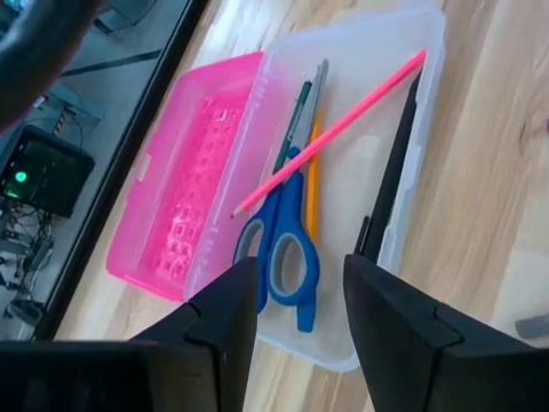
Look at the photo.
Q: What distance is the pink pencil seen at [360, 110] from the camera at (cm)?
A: About 24.9 centimeters.
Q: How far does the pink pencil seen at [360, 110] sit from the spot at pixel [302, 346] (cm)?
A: About 15.6 centimeters.
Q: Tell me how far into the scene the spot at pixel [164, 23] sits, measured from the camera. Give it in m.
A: About 2.775 meters.
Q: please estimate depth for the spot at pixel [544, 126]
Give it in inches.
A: About 7.5 inches.
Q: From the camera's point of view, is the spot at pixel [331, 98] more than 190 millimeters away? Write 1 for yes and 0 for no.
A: 1
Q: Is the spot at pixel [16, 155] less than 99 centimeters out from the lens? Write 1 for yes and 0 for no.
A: 0
